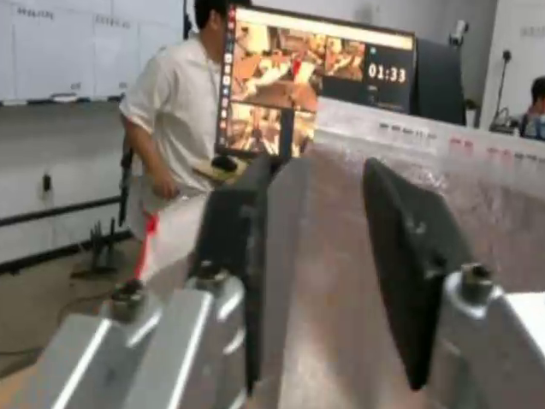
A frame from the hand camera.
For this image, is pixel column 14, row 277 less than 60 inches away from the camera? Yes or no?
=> No
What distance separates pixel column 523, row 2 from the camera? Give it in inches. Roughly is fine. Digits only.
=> 171
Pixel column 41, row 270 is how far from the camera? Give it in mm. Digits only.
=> 2597
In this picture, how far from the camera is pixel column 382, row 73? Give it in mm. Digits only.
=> 1334
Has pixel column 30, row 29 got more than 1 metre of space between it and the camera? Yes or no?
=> Yes
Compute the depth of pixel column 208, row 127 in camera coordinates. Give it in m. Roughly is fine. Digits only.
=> 1.75
